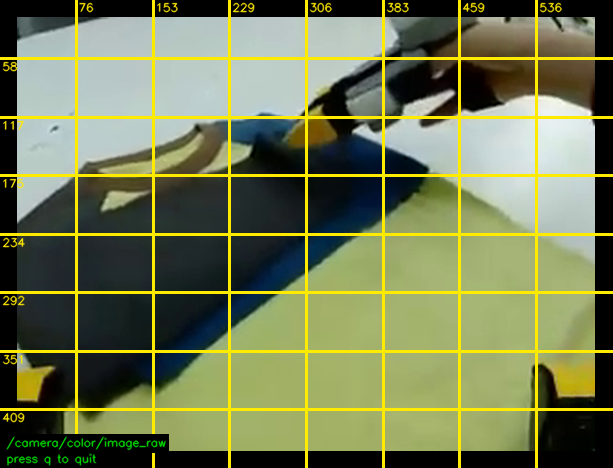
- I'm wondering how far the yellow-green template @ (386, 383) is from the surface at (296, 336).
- 55 mm
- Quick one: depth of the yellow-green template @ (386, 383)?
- 195 mm
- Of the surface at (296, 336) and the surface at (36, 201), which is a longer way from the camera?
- The surface at (36, 201)
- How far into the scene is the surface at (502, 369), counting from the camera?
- 203 mm
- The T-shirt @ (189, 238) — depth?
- 254 mm
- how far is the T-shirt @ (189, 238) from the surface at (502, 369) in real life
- 212 mm
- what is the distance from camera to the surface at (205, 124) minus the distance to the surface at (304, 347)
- 167 mm
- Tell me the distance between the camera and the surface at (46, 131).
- 355 mm
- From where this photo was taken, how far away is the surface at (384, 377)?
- 198 mm
